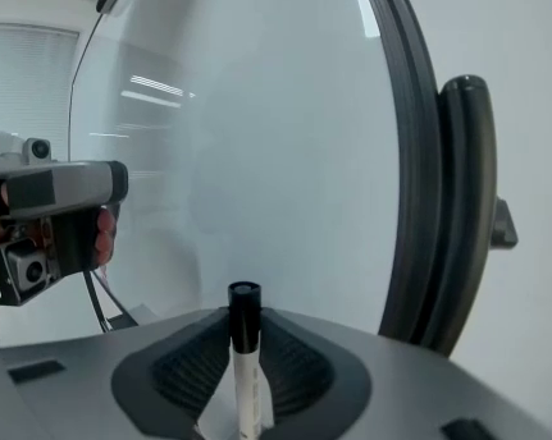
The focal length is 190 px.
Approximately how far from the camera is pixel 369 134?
0.092m

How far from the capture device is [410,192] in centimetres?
8.6

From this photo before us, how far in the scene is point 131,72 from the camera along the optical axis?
0.642 feet

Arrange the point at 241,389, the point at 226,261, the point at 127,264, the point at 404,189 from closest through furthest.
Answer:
the point at 404,189 < the point at 241,389 < the point at 226,261 < the point at 127,264

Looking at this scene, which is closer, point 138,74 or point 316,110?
point 316,110

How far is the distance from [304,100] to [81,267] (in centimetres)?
21.3

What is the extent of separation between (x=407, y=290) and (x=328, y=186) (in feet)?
0.240

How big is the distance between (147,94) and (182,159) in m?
0.119

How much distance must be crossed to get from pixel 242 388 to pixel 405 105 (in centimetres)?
19.3

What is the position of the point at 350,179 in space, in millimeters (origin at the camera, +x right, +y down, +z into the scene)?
(41, -21, 103)

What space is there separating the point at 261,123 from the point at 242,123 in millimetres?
17

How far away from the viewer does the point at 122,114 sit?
0.225 meters

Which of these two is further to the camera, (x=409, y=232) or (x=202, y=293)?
(x=202, y=293)

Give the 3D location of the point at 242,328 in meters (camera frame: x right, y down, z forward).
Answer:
(-0.018, 0.063, 0.102)

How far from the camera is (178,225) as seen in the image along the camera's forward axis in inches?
7.63

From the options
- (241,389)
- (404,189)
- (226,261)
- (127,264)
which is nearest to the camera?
(404,189)

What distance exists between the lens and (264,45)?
0.106 m

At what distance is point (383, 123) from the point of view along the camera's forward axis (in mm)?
87

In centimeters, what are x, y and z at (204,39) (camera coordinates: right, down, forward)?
(-5.9, -16.7, 12.7)

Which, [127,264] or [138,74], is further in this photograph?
[127,264]

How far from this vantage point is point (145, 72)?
0.177 metres

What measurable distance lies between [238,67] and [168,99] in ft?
0.324

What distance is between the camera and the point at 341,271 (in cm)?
11.7
